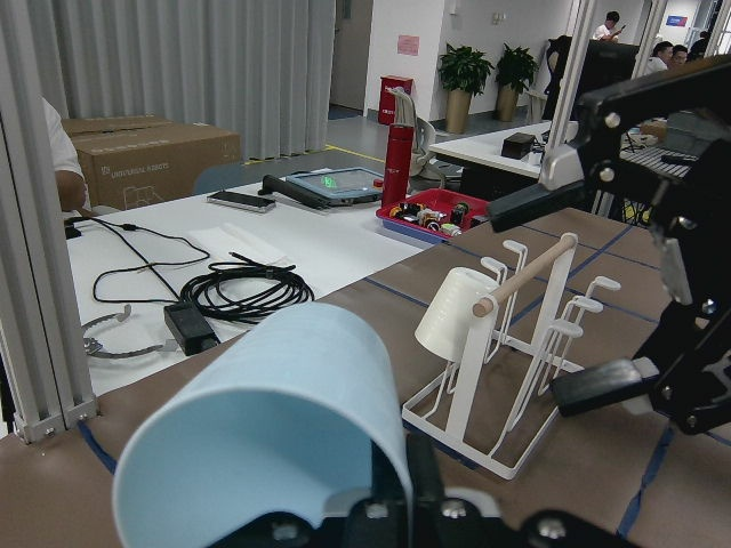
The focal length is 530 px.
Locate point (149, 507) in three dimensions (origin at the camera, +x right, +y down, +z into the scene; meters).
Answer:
(-0.060, 0.064, 0.146)

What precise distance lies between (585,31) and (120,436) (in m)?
1.22

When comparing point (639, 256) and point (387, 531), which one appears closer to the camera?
point (387, 531)

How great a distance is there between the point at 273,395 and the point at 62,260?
345 millimetres

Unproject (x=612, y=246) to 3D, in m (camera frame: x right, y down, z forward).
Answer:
(0.517, -0.064, 1.122)

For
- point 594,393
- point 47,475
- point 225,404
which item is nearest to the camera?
point 225,404

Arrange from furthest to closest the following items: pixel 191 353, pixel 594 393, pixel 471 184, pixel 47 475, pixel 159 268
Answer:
pixel 471 184, pixel 159 268, pixel 191 353, pixel 47 475, pixel 594 393

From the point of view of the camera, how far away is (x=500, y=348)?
72.3 centimetres

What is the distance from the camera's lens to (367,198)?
1.44 m

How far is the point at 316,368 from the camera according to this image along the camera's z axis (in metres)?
0.14

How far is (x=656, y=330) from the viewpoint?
23.2 centimetres

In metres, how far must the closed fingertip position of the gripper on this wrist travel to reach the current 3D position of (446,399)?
0.46

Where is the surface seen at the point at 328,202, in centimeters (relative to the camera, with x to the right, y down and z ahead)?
(-10.4, -19.2, 138.0)

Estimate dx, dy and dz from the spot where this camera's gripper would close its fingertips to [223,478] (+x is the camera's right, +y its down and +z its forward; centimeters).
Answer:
(-5.9, 0.8, 1.1)

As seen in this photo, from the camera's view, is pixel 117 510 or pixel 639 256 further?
pixel 639 256

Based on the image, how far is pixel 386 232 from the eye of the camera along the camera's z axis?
1.28m

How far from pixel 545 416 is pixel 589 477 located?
89 mm

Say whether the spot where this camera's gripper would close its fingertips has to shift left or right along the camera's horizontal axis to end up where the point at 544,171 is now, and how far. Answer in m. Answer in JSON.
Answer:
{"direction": "right", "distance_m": 0.057}

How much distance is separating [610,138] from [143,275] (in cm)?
93.2

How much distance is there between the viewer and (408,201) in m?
1.39

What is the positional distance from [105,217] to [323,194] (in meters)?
0.52

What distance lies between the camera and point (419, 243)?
122.5 centimetres

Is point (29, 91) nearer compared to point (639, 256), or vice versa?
point (29, 91)

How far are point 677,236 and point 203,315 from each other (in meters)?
0.77

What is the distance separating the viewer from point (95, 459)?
48.7 centimetres

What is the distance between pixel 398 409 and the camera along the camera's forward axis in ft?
0.52

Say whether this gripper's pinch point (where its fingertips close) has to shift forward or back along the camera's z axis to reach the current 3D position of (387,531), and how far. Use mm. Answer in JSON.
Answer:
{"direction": "back", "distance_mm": 54}
